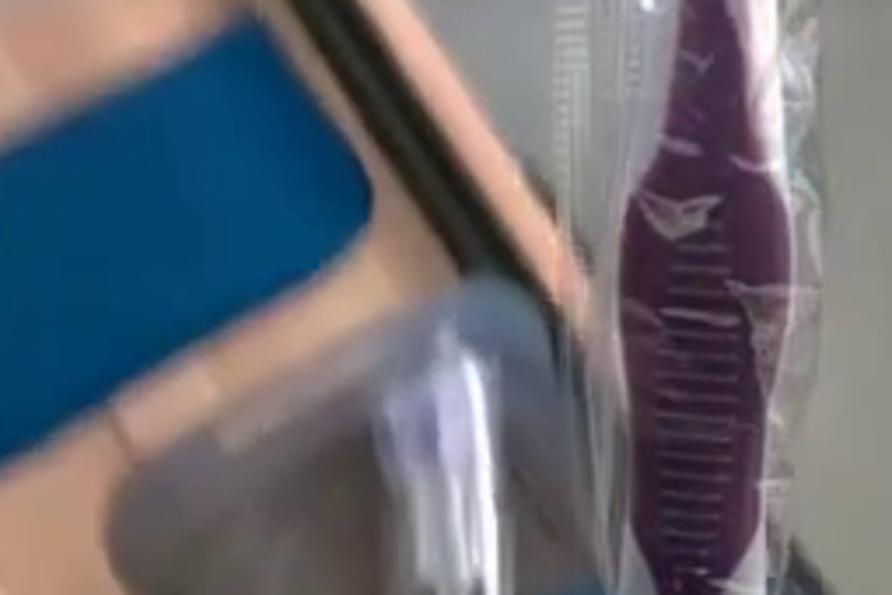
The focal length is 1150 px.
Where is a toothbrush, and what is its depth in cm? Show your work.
Position in the image: (704, 278)
Edge pixels: (627, 451), (774, 451)
Size in the image = 774 - 627 = 147 px
Physical size ≈ 1.1 cm
Depth = focal length * physical size / size in the image = 1150 * 1.1 / 147 = 8.6 cm
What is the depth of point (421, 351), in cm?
33.7
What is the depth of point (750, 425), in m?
0.085
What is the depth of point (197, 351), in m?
0.389
